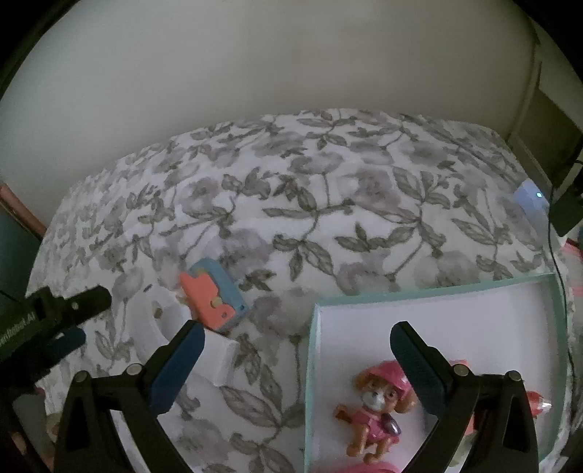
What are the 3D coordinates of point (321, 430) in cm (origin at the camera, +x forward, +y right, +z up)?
(13.9, 2.1, -14.0)

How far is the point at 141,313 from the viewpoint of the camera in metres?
0.131

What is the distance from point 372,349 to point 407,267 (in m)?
0.084

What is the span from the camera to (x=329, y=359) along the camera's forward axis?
166mm

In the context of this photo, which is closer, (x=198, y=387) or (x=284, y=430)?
(x=284, y=430)

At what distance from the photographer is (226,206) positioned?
0.254m

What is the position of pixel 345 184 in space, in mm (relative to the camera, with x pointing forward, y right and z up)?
(240, 57, 81)

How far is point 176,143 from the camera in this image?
365 mm

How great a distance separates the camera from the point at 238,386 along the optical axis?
16.7 centimetres

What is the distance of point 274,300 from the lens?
19.9cm

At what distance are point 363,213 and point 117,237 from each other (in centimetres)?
36.0

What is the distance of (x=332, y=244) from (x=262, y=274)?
73mm

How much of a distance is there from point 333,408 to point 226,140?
1.296ft

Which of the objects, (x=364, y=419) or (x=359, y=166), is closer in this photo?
(x=364, y=419)

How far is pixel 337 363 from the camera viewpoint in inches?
6.42

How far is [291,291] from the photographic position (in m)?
0.200

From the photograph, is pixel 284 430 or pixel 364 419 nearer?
pixel 364 419

